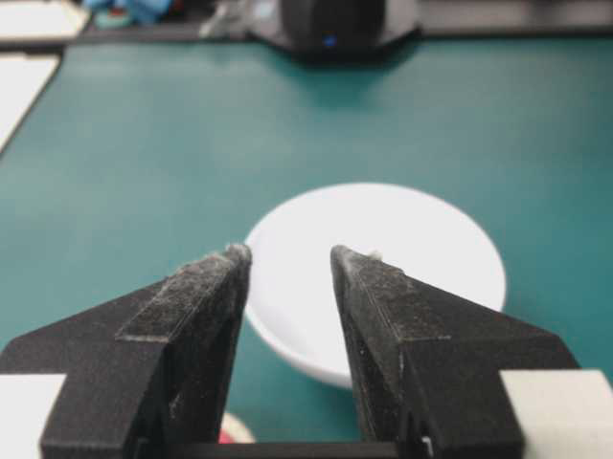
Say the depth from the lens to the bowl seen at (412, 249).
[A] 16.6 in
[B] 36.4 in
[A] 16.6 in

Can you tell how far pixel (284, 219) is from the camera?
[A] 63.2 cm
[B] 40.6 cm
[B] 40.6 cm

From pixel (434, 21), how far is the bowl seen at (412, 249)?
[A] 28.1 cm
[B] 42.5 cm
[B] 42.5 cm

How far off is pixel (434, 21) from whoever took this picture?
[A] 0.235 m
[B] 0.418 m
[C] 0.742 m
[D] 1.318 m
[C] 0.742 m

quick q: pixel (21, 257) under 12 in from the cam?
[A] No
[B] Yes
[A] No

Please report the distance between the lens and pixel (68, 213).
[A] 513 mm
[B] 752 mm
[A] 513 mm

